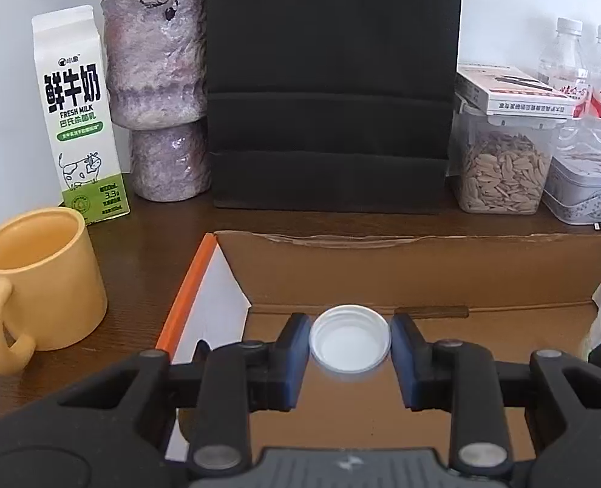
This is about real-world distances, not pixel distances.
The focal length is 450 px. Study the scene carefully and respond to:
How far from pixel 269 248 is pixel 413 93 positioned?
0.226 m

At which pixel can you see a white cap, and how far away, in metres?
[349, 339], 0.140 metres

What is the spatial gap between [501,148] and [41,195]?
68.7 cm

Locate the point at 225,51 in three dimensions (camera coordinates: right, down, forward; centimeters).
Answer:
(-7.9, -19.2, 42.5)

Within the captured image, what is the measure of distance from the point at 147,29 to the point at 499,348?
0.430 m

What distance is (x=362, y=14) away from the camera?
0.392 m

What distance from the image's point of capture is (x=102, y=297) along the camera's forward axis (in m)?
0.346

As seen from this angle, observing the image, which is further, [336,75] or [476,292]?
[336,75]

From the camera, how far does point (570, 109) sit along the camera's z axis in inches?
14.53

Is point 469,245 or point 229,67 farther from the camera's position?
point 229,67

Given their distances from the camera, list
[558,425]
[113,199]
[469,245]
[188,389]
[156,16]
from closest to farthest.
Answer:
[558,425], [188,389], [469,245], [156,16], [113,199]

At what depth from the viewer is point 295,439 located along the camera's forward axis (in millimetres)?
250

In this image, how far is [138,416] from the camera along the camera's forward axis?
0.074m

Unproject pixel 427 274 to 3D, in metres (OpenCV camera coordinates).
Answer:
(0.092, 0.023, 0.321)

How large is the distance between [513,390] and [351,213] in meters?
0.405

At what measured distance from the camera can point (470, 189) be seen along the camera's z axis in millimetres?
466

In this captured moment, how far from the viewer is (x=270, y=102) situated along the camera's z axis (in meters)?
0.446

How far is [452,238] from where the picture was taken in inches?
12.00
